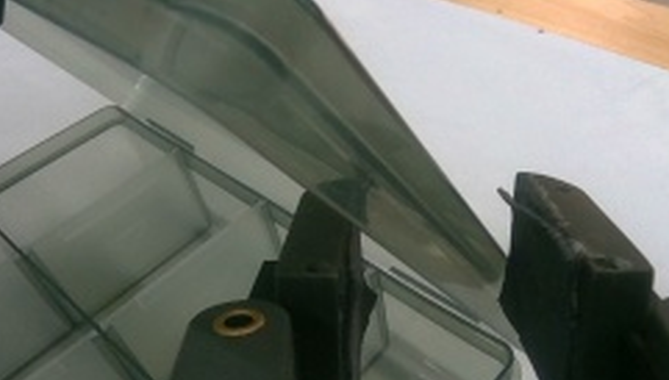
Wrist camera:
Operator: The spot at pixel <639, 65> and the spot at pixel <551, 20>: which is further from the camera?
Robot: the spot at pixel <551, 20>
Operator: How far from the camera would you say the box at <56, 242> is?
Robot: approx. 8.3 inches
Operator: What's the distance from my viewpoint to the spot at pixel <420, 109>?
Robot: approx. 11.7 inches
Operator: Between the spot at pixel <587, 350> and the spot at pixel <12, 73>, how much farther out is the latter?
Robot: approx. 12.1 inches
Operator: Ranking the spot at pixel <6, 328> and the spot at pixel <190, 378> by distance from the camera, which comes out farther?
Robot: the spot at pixel <6, 328>
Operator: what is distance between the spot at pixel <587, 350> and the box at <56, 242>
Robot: approx. 7.2 inches
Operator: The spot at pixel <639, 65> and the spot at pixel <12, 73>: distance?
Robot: approx. 13.9 inches
